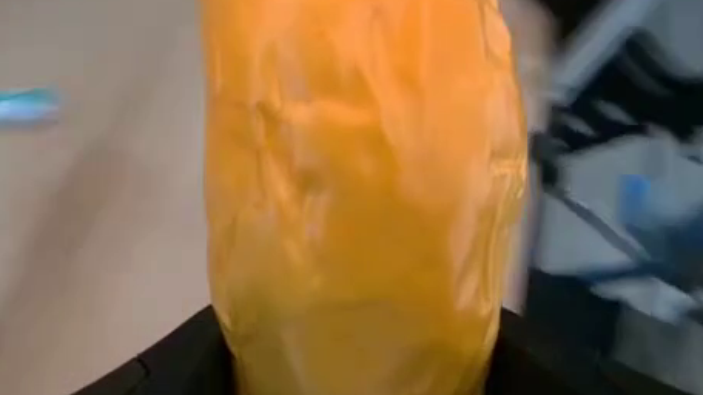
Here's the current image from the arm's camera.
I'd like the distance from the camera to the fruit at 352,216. About 7.3 cm.
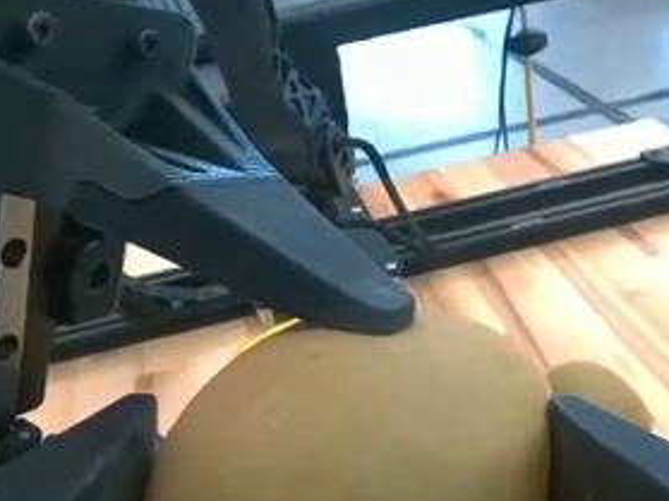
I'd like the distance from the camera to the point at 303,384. About 9.6 cm.
